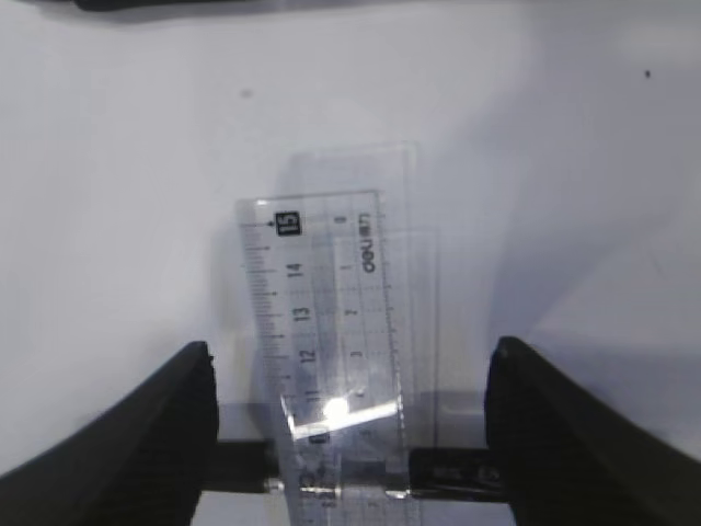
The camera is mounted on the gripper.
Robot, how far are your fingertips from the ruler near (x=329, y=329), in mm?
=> 11 mm.
